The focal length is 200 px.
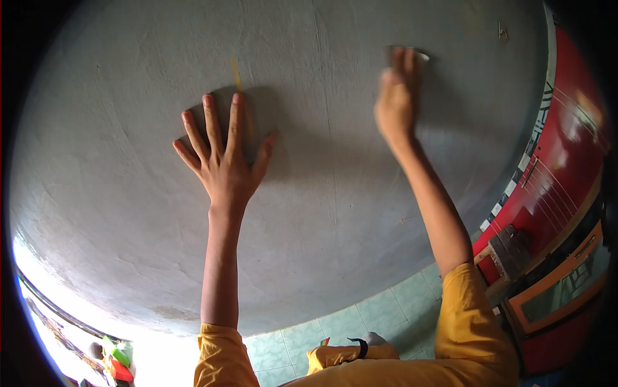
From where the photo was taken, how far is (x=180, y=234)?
345 millimetres

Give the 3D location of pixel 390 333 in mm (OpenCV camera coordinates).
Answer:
(541, 927, 1082)

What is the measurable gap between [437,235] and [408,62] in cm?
29.3

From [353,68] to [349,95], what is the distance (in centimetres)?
4.5

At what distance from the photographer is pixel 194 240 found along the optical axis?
374mm

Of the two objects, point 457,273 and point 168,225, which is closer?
point 457,273

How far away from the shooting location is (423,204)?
30.3 centimetres

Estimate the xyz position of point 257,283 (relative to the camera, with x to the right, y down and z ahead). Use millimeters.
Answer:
(-184, 273, 597)

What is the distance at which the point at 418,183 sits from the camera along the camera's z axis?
29.5 centimetres

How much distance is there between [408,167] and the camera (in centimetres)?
29.8

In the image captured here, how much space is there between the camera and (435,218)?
28.6cm

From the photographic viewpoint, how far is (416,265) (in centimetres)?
118.0

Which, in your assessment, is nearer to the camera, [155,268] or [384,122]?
[384,122]

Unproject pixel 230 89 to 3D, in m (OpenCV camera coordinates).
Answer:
(-0.107, -0.144, 0.210)

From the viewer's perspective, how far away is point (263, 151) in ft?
0.901

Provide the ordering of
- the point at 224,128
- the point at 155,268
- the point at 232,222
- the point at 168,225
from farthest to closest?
1. the point at 155,268
2. the point at 168,225
3. the point at 232,222
4. the point at 224,128

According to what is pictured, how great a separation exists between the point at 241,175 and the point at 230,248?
0.115 meters

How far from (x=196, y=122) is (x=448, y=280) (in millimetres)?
445

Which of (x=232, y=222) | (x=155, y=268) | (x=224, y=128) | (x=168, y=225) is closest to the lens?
(x=224, y=128)

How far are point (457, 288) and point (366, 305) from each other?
1240 millimetres

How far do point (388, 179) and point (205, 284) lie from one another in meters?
0.439

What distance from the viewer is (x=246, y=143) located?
0.879ft

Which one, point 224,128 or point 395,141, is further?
point 395,141
